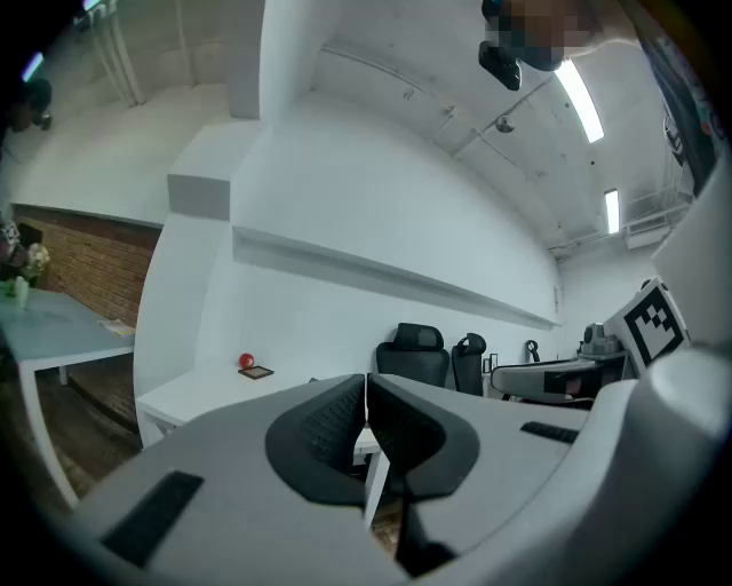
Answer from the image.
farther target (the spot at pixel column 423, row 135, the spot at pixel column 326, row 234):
the spot at pixel column 423, row 135
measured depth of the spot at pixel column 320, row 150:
103 centimeters
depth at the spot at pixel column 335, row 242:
99 centimeters
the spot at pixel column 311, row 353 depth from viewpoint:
101 centimeters
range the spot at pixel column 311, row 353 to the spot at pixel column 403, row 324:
65 centimeters
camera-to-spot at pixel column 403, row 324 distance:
120 centimeters
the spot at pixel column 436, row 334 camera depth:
120 centimeters
